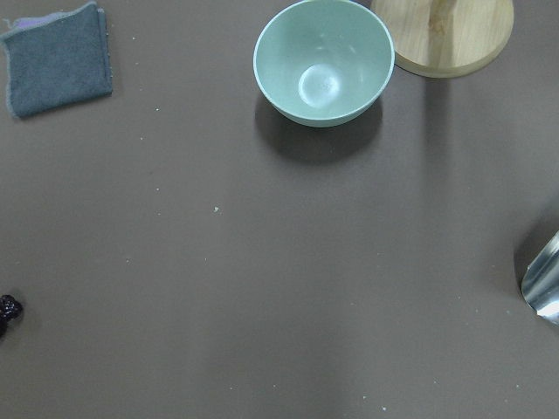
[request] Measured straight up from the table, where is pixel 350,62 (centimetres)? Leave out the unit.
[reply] 1.6
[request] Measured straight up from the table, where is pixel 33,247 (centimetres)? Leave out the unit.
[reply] 0.0
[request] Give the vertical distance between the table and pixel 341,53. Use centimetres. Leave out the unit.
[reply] 1.7
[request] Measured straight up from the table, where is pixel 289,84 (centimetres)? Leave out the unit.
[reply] 1.8
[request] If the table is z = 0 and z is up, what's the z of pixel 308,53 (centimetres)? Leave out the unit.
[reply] 1.9
